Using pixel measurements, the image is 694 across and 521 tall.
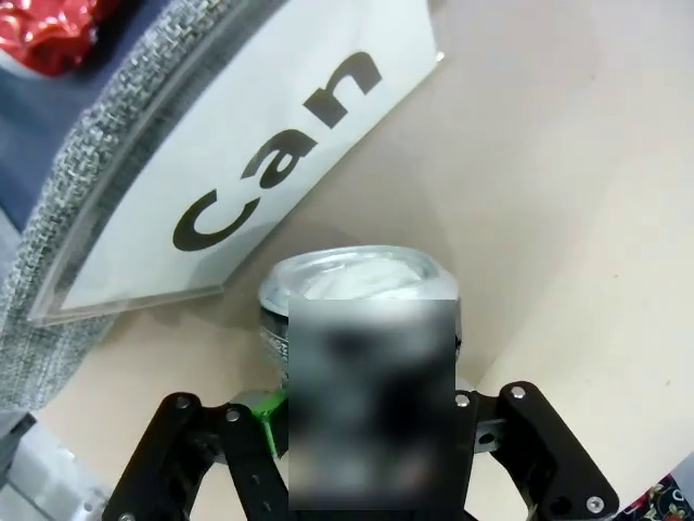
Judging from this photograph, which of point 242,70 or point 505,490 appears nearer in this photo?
point 242,70

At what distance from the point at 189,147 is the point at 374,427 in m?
0.077

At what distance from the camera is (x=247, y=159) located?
0.290 ft

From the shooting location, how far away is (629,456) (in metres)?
0.173

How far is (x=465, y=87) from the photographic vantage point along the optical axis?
0.415ft

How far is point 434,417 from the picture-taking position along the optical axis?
96mm

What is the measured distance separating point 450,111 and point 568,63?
0.176 ft

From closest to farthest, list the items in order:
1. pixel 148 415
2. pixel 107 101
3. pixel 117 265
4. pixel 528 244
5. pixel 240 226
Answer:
pixel 107 101 → pixel 117 265 → pixel 240 226 → pixel 528 244 → pixel 148 415

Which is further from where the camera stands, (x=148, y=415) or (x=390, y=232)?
(x=148, y=415)

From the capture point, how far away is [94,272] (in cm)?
7.7

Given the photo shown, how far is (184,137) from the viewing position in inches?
2.62

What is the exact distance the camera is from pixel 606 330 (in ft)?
0.499

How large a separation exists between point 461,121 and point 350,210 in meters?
0.051

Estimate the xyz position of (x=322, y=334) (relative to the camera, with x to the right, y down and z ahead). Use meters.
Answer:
(-0.006, 0.017, 0.101)

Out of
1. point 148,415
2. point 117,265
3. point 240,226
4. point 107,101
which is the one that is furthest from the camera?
point 148,415

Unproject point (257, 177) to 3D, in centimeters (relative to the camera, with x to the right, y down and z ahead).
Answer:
(-2.3, -2.4, 9.9)

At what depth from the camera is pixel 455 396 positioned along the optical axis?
0.358ft

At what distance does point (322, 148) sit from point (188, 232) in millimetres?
46

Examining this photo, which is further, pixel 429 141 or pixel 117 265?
pixel 429 141

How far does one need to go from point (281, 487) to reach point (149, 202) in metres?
0.069

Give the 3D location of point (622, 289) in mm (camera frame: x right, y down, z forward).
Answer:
(122, 9, 146)

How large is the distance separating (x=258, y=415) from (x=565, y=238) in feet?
0.424

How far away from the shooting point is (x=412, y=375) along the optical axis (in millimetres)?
97
